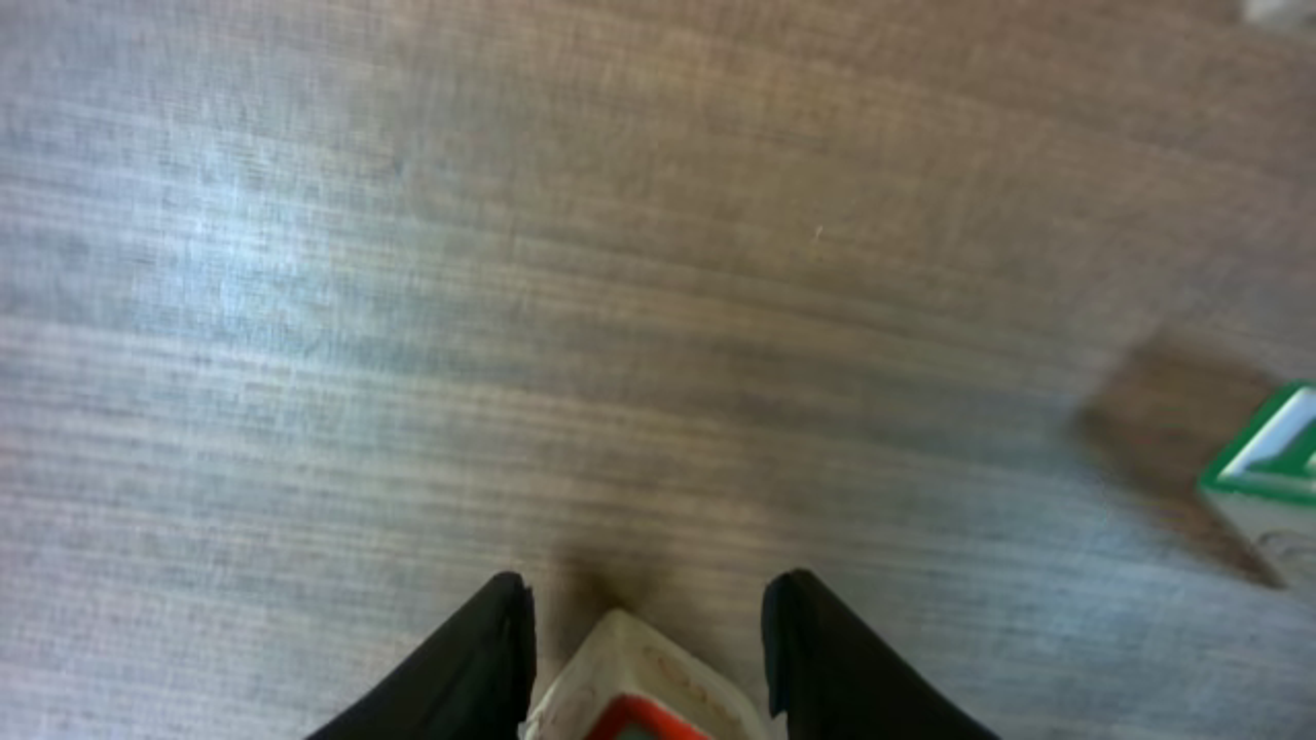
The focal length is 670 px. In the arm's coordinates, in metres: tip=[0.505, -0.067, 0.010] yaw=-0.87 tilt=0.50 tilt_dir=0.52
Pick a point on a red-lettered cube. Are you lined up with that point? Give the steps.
Red-lettered cube: at (642, 708)
Spot straight below the gripper: (640, 567)
Offset right in the picture ≈ -0.002 m
Offset up in the picture ≈ -0.013 m
Picture right, in the arm's axes = (cos(yaw), sin(yaw)) = (cos(-0.87), sin(-0.87)) = (0.645, -0.764)
Picture up, in the arm's axes = (-sin(yaw), cos(yaw)) = (0.764, 0.645)
Move = offset right × picture right + offset up × picture up = -0.002 × (0.645, -0.764) + (-0.013) × (0.764, 0.645) = (-0.011, -0.007) m
New position = tip + move = (0.505, -0.067) + (-0.011, -0.007) = (0.494, -0.074) m
Distance to move = √((-0.011)² + (-0.007)²) = 0.013 m
Lined up (within 0.02 m)? 0.013 < 0.02, so yes
